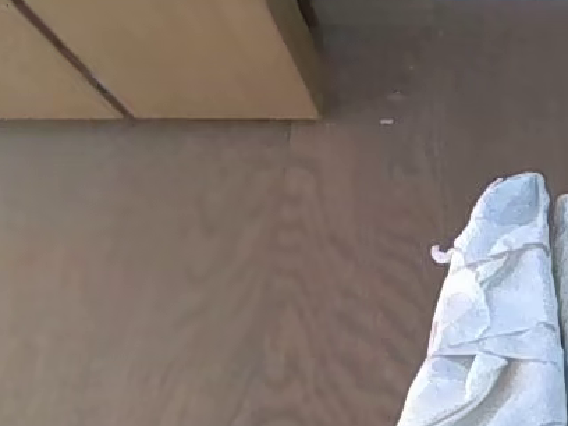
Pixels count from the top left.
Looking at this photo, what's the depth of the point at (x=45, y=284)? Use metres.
The camera is 0.747 m from the point at (x=45, y=284).
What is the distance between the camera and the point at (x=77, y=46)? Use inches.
Around 25.4 in.
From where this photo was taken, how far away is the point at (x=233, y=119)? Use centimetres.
76.0 cm, roughly.
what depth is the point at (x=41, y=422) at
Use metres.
It's roughly 0.711 m from the lens.
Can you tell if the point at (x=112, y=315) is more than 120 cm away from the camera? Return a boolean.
False
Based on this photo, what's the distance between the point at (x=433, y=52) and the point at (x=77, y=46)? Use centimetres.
About 27.7 cm, straight-line.
